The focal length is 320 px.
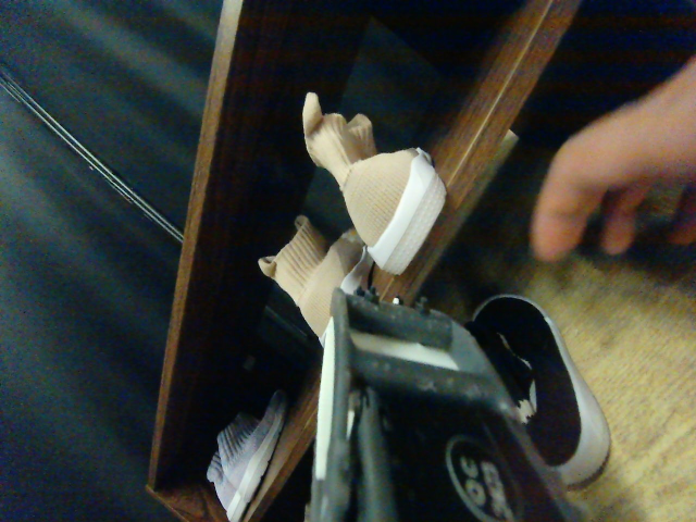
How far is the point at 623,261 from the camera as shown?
17.7 centimetres

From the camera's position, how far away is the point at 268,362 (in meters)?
0.398

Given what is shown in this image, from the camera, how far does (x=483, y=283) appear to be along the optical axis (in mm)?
304

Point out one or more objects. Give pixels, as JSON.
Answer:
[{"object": "beige shoes", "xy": [364, 234]}, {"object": "lavender shoe", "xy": [248, 463]}]

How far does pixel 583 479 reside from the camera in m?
0.143
